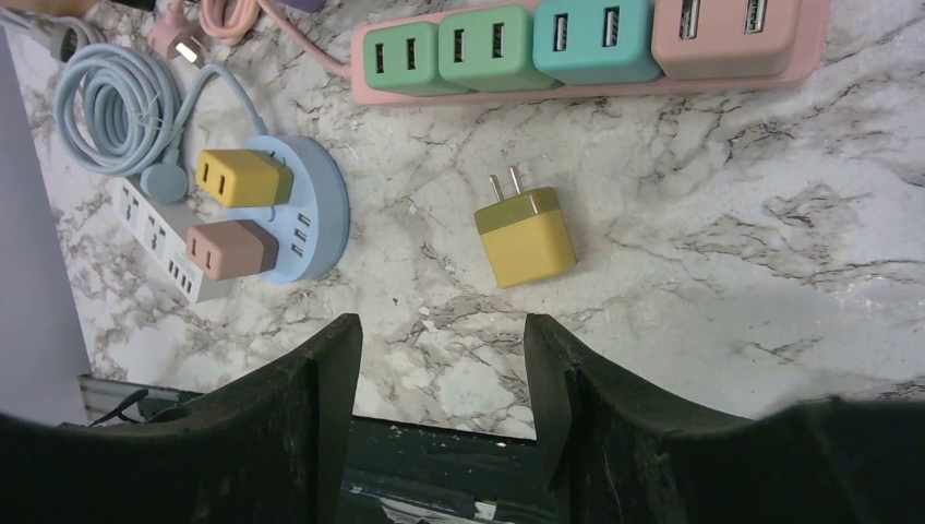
Could you estimate how far the white power strip is from the gripper's fingertips in each direction? Please give signed x, y, z in centimeters, where the axes are x right, y down, z forward.
Answer: [-27.2, -5.6, 27.6]
Give the vector from the gripper fingertips to the small olive-yellow plug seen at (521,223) in centimeters, in the camera frame with x right, y down, z forward.
Answer: [3.5, -3.9, 9.0]
